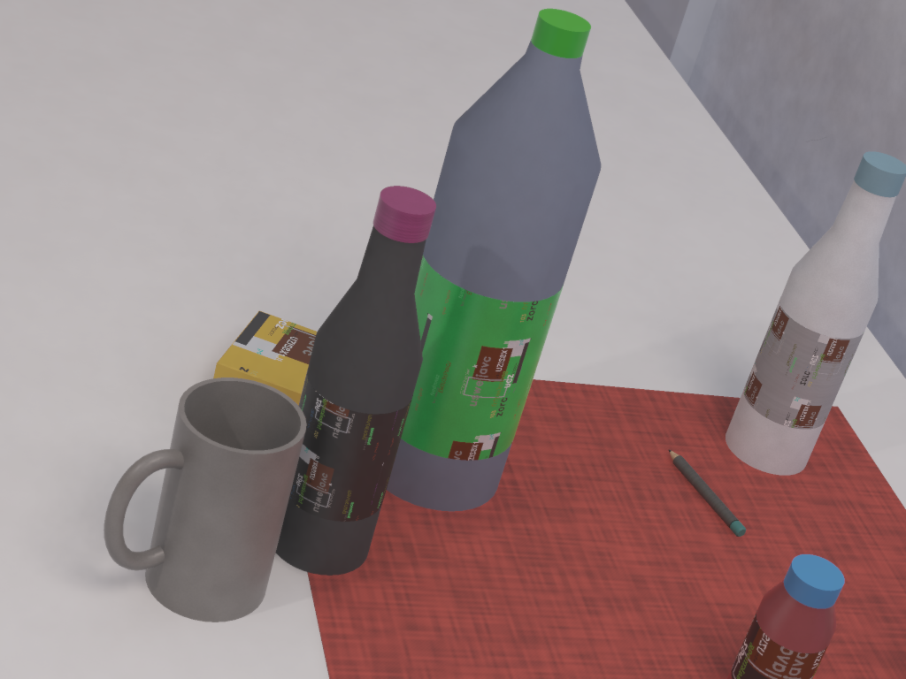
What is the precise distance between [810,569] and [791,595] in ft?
0.057

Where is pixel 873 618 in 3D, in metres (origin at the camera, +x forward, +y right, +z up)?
(1.083, 0.264, -0.175)

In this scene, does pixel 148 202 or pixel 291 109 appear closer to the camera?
pixel 148 202

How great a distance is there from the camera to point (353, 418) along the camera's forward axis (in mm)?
931

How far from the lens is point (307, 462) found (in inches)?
37.59

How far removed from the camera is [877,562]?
113.7cm

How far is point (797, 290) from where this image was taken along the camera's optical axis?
3.741ft

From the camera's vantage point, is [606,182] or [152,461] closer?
[152,461]

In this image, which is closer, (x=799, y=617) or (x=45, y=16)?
(x=799, y=617)

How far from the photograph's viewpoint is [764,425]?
1182 millimetres

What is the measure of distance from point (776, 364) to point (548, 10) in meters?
0.333

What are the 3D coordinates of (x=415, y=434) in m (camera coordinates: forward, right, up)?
(1.044, -0.023, -0.058)

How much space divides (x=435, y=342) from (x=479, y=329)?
1.18 inches

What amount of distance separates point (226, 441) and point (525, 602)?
0.669 ft

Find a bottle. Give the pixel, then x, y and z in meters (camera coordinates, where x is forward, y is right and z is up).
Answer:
(792, 623), at (0.935, 0.184, -0.154)

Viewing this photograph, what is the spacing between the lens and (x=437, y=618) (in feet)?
3.217

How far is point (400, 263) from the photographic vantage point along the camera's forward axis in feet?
2.948

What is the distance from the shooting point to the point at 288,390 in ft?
3.586
